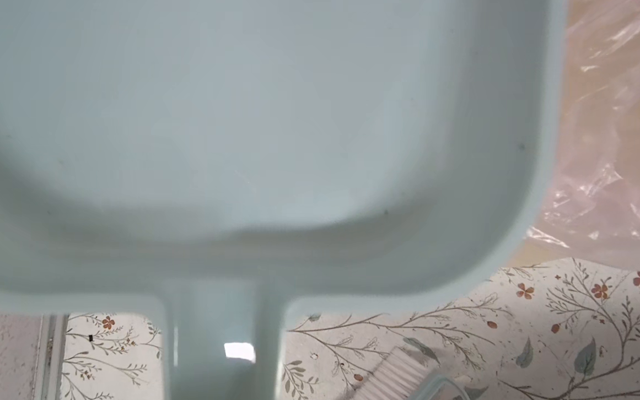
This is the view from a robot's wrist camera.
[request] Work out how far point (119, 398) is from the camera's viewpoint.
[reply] It's about 34 centimeters away.
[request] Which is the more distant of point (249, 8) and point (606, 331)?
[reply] Point (606, 331) lies farther out.
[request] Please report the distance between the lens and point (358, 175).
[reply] It's about 8 centimeters away.
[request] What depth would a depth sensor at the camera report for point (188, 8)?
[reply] 7 centimeters.
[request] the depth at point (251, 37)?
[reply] Approximately 7 centimeters.
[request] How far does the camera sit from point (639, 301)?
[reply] Roughly 41 centimeters from the viewpoint.
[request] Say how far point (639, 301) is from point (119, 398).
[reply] I get 49 centimeters.
